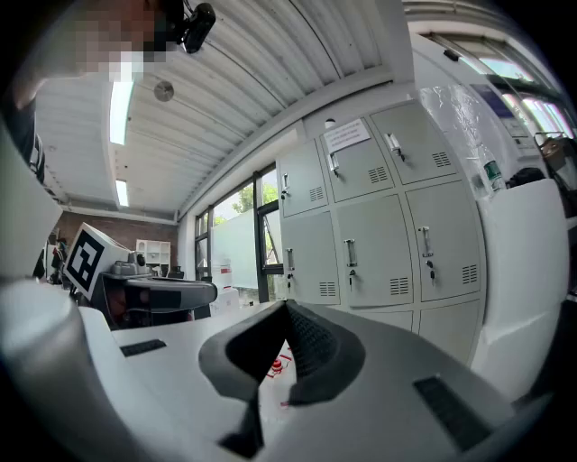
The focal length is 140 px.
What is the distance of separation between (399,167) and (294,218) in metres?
0.531

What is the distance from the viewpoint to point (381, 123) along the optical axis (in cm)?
46.2

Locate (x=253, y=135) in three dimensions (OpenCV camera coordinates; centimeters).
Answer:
(-46.3, -133.5, 160.0)

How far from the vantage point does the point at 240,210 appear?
2286 mm

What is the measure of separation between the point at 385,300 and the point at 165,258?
485.1 centimetres

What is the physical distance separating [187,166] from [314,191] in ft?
8.557

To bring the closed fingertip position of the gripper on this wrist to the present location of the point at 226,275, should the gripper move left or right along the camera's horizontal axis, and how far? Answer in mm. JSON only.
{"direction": "left", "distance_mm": 727}

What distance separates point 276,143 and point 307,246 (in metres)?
1.509

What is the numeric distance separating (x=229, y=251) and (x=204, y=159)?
5.558 ft

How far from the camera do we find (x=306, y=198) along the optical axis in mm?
672

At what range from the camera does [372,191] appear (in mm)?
490

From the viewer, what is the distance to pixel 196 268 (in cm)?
324.0

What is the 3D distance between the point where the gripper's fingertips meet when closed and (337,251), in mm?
502

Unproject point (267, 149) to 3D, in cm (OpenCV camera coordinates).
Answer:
(-26.6, -110.1, 160.7)

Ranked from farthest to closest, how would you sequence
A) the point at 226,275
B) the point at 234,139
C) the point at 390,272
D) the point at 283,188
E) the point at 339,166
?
the point at 234,139, the point at 226,275, the point at 283,188, the point at 339,166, the point at 390,272

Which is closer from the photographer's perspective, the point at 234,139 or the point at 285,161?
the point at 285,161

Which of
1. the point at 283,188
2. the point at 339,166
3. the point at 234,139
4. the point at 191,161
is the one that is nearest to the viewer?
the point at 339,166

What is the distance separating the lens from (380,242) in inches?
18.06

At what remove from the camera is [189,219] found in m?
3.324

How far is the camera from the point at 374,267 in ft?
1.509

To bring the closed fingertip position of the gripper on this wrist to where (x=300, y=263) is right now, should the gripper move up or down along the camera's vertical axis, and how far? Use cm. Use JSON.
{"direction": "down", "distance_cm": 9.1}

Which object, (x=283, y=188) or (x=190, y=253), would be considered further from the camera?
(x=190, y=253)

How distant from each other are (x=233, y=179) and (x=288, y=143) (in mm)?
1155

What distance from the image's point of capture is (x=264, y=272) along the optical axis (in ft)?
5.794

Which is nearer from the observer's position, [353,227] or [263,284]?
[353,227]

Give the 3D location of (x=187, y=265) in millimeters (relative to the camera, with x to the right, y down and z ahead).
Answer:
(-2645, 847, 3064)

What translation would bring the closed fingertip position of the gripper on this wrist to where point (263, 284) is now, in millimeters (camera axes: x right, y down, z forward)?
(-316, 637, 1651)
